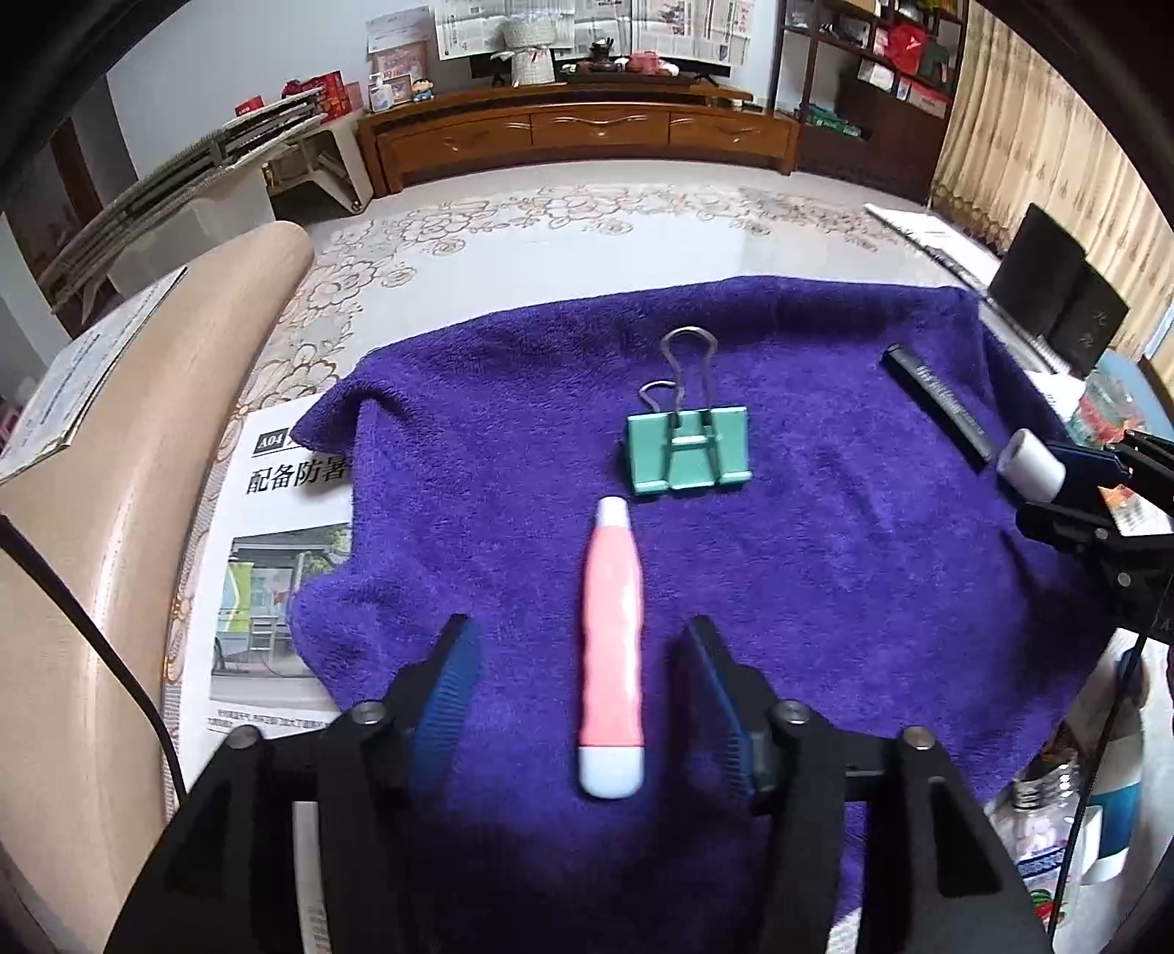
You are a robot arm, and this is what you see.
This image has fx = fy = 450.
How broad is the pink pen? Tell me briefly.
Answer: roughly 1.6 cm
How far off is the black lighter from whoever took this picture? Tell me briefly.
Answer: Looks like 16.4 cm.
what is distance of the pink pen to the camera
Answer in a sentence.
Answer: The pink pen sits about 11.6 cm away.
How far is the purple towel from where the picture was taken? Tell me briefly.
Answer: 15.1 cm.
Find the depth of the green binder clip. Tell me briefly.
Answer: Looks like 14.6 cm.
